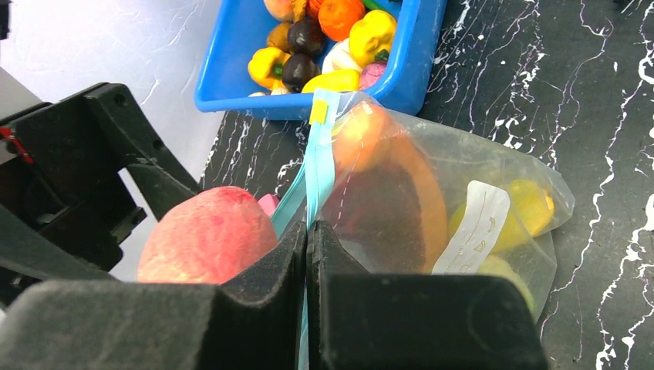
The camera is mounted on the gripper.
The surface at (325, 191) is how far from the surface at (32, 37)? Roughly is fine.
Approximately 63 centimetres.
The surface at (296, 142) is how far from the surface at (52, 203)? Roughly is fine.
Approximately 41 centimetres.
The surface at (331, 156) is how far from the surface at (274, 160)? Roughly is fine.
Approximately 45 centimetres.
